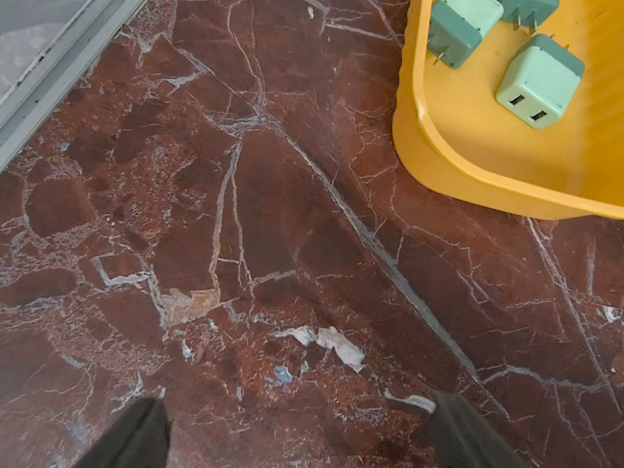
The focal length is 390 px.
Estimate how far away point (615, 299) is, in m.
0.262
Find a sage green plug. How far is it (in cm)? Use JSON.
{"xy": [540, 85], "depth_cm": 26.0}
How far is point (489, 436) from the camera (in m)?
0.077
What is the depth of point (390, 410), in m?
0.227
